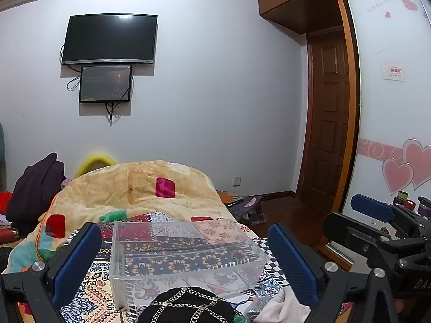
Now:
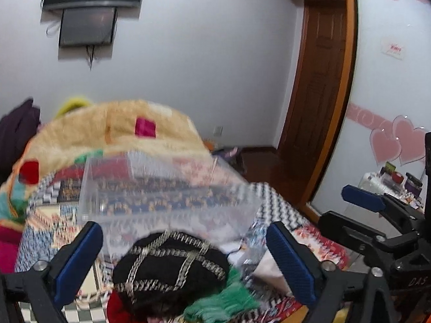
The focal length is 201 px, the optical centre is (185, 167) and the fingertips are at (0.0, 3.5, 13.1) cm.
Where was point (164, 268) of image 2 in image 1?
[179, 316]
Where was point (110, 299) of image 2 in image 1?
out of view
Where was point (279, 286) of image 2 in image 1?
out of view
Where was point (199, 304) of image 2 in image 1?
out of view
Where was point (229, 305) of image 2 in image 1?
out of view
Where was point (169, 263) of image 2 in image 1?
[184, 312]
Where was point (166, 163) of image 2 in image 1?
[185, 223]
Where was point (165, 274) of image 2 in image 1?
[180, 321]
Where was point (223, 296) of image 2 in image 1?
out of view
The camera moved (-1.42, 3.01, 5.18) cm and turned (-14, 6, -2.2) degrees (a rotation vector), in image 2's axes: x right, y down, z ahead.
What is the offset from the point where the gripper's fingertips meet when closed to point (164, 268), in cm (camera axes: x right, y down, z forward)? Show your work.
In image 1: (179, 316)
Lens distortion: too large to triangulate
Depth ≈ 16.1 cm
Right of the camera ≈ -1.8 cm
Down from the camera ≈ 8.9 cm
From the fingertips = (right, down, depth) - fingertips = (-1.8, 8.9, 16.1) - (0.0, 3.5, 13.1) = (-1.8, 5.4, 3.0) cm
Between the fingers? no
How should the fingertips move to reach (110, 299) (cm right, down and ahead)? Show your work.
In image 1: out of view, so can't triangulate
Depth ≈ 16.2 cm
Right of the camera ≈ -7.6 cm
Down from the camera ≈ 13.5 cm
From the fingertips = (right, down, depth) - fingertips = (-7.6, 13.5, 16.2) - (0.0, 3.5, 13.1) = (-7.6, 10.0, 3.1) cm
Between the fingers? no
